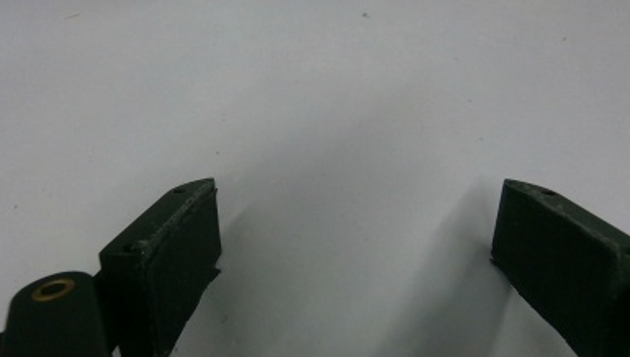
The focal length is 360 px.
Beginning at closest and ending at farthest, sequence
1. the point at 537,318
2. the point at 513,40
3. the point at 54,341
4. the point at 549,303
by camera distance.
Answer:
the point at 54,341 → the point at 549,303 → the point at 537,318 → the point at 513,40

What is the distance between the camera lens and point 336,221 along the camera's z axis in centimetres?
11.1

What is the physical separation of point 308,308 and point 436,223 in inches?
1.84

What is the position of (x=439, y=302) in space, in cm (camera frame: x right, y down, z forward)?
(3.5, 3.5, 10.0)

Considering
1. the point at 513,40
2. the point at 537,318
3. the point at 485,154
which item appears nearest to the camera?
the point at 537,318

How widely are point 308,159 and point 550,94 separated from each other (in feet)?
0.315

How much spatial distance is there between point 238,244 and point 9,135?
0.095 meters

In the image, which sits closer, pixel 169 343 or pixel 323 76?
pixel 169 343

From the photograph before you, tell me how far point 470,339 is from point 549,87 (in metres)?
0.100

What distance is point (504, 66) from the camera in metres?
0.138

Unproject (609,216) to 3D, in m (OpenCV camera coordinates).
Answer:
(0.094, 0.012, 0.109)

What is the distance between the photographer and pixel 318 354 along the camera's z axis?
0.095 meters

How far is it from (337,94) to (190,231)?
0.080 meters

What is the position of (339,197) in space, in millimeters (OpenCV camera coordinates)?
(8, 6, 115)

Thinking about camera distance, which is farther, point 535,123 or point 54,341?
point 535,123

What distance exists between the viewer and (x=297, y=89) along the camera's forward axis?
135 millimetres

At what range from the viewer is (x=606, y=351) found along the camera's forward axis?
0.061 m

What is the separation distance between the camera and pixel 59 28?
0.153 m

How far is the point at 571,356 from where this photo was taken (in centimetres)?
8.2

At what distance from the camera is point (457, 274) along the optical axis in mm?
103

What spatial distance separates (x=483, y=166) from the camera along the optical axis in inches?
4.67

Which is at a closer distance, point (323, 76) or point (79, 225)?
point (79, 225)

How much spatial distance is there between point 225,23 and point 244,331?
0.122 meters
